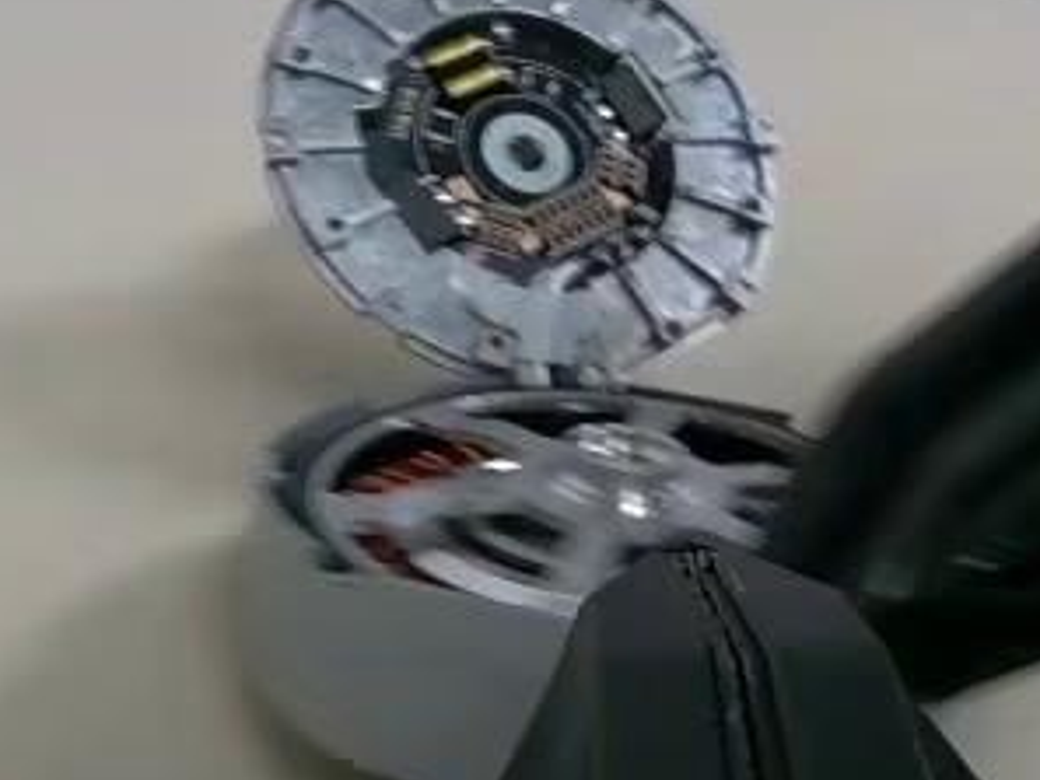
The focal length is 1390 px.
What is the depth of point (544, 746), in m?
0.075
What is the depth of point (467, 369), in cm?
22.9
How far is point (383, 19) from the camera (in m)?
0.231
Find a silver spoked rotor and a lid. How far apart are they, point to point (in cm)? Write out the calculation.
Silver spoked rotor: at (502, 494), depth ≈ 17.2 cm
Lid: at (520, 155), depth ≈ 23.6 cm
Difference across the image ≈ 5.8 cm
Depth difference = 23.6 − 17.2 = 6.4 cm
Distance = √(difference across the image² + depth difference²) = √(5.8² + 6.4²) = 8.6 cm
